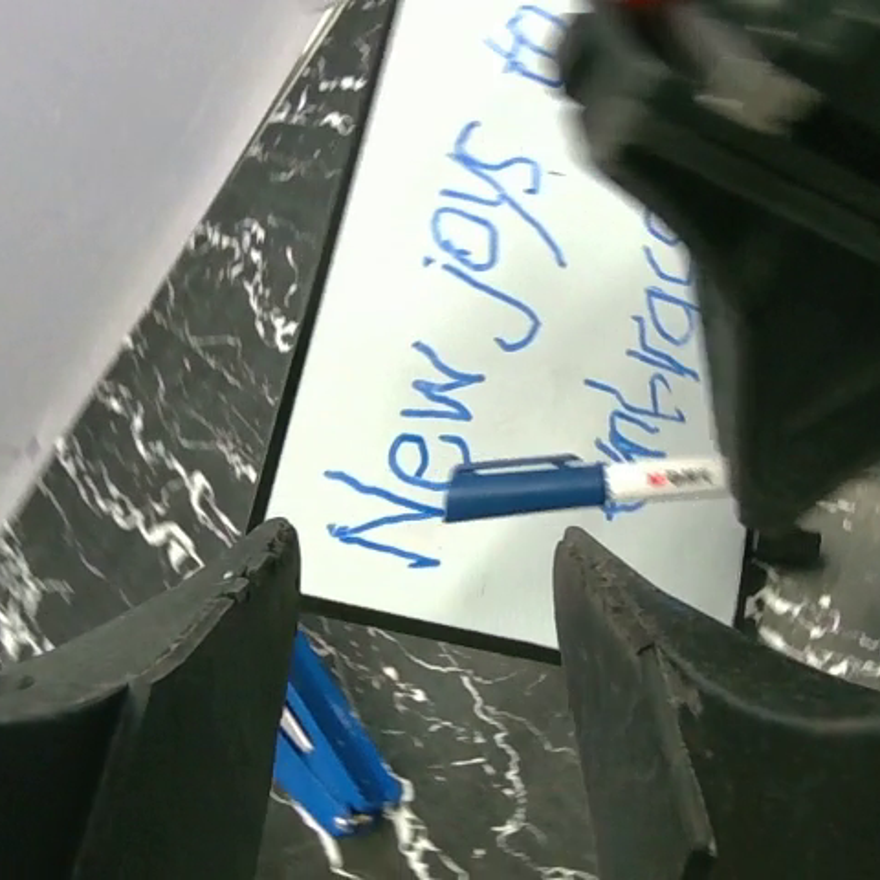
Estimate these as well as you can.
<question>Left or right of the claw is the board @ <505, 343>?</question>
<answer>Right.</answer>
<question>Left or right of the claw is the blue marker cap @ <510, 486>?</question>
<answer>Right.</answer>
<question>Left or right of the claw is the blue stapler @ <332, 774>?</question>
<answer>Left.</answer>
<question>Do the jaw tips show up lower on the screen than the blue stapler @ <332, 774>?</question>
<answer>No.</answer>
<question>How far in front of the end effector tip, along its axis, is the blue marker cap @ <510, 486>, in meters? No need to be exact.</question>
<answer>~0.04 meters.</answer>
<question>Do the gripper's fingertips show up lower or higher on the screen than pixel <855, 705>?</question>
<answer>Higher.</answer>
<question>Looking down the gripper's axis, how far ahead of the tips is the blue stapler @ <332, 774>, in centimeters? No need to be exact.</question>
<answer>~5 centimeters.</answer>
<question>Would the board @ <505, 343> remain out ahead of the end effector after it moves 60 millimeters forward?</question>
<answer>Yes.</answer>
